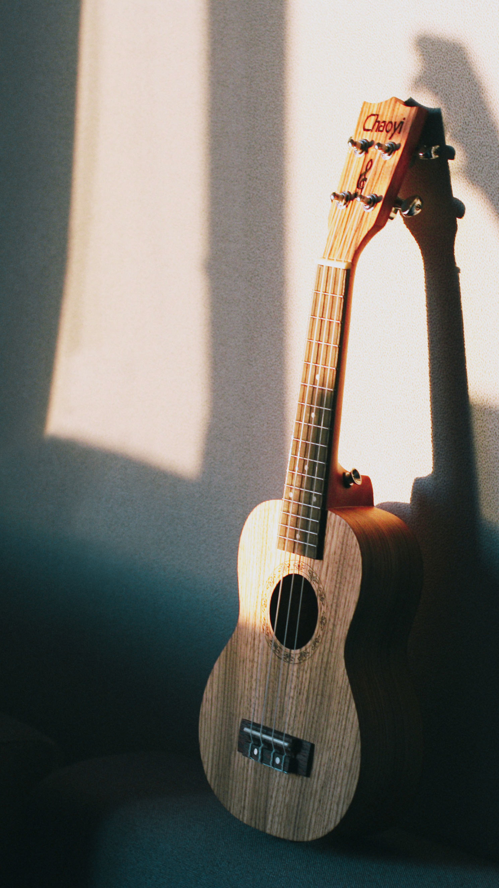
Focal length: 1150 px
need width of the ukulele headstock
approx. 60 millimeters
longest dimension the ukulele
approx. 513 millimeters
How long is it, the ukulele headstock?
approx. 118 millimeters
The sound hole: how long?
approx. 53 millimeters
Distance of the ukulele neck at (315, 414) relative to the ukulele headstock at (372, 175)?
approx. 171 millimeters
